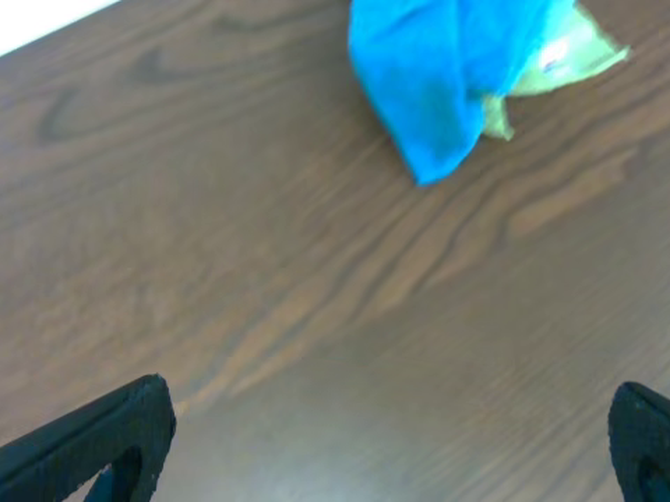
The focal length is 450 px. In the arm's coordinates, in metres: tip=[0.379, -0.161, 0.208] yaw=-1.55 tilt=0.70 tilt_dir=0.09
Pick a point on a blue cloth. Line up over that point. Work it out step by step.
Blue cloth: pixel (441, 50)
Going straight down, the gripper lands at: (406, 388)
Error right in the image: about 0.026 m
Error up in the image: about 0.221 m
Image right, in the arm's axes = (cos(yaw), sin(yaw)) = (cos(-1.55), sin(-1.55)) = (0.021, -1.000)
Image up, in the arm's axes = (-sin(yaw), cos(yaw)) = (1.000, 0.021)
Move = error right * image right + error up * image up = 0.026 * (0.021, -1.000) + 0.221 * (1.000, 0.021) = (0.222, -0.021) m
Target = tip + move = (0.379, -0.161) + (0.222, -0.021) = (0.601, -0.182) m
Length of the move = sqrt(0.222^2 + (-0.021)^2) = 0.223 m
Already lined up (within 0.02 m)? 0.223 >= 0.02, so no
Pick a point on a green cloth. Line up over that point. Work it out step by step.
Green cloth: pixel (581, 55)
Going straight down, the gripper lands at: (406, 388)
Error right in the image: about 0.136 m
Error up in the image: about 0.248 m
Image right, in the arm's axes = (cos(yaw), sin(yaw)) = (cos(-1.55), sin(-1.55)) = (0.021, -1.000)
Image up, in the arm's axes = (-sin(yaw), cos(yaw)) = (1.000, 0.021)
Move = error right * image right + error up * image up = 0.136 * (0.021, -1.000) + 0.248 * (1.000, 0.021) = (0.251, -0.131) m
Target = tip + move = (0.379, -0.161) + (0.251, -0.131) = (0.630, -0.292) m
Length of the move = sqrt(0.251^2 + (-0.131)^2) = 0.283 m
Already lined up (within 0.02 m)? 0.283 >= 0.02, so no
